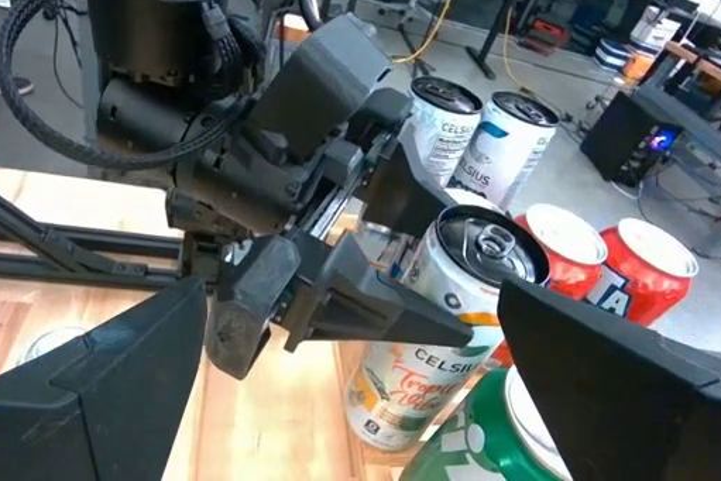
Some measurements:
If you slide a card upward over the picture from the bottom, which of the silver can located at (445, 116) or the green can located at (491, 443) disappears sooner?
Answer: the green can
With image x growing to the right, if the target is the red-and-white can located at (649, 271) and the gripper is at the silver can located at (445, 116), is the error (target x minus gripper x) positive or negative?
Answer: positive
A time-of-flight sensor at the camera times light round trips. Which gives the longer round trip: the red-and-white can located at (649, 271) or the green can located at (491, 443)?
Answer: the red-and-white can
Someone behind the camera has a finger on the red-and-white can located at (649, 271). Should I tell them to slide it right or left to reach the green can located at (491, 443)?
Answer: left
